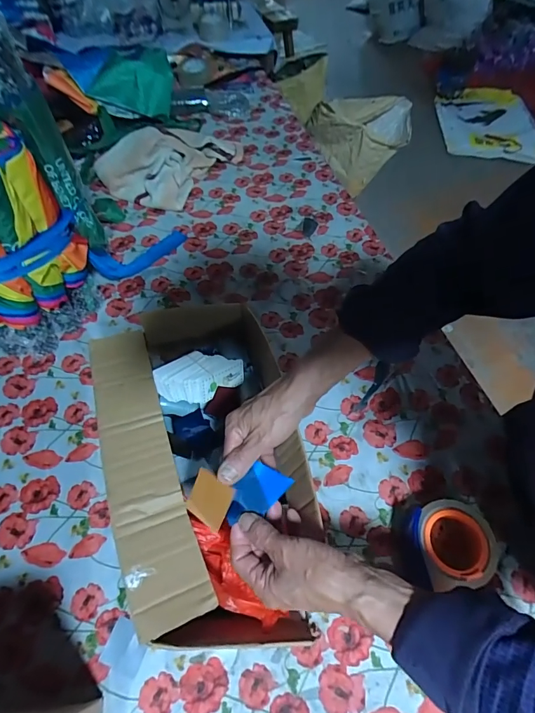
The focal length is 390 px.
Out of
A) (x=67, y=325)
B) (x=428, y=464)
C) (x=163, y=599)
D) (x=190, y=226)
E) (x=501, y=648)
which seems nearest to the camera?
(x=501, y=648)

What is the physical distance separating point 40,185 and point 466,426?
703 millimetres

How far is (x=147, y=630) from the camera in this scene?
14.73 inches

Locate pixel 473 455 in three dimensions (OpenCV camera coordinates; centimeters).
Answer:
(30.4, 14.6, 57.7)

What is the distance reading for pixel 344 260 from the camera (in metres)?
0.796

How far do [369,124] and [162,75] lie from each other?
2.803 ft

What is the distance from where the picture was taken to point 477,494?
1.782ft

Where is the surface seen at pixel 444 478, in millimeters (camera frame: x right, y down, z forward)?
(252, 174, 556)

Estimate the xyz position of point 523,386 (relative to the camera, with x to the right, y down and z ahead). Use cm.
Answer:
(96.6, 11.2, 147.3)

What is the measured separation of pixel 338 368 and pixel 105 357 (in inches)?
13.82

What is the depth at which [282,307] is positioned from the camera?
0.728m

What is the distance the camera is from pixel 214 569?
18.18 inches

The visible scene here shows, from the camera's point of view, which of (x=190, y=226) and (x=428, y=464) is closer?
(x=428, y=464)

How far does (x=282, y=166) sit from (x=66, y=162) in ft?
1.856

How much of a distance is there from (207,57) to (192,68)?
102mm

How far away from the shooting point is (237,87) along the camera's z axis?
3.849 ft

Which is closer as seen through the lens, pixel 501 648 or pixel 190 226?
pixel 501 648

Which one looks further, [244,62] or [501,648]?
[244,62]

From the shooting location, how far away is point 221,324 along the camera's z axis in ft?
2.058

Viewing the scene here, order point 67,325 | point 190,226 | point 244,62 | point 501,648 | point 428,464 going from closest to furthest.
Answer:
point 501,648 < point 428,464 < point 67,325 < point 190,226 < point 244,62

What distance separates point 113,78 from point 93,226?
1.916 feet

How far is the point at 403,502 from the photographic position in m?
0.539

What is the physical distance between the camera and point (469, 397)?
62.5cm
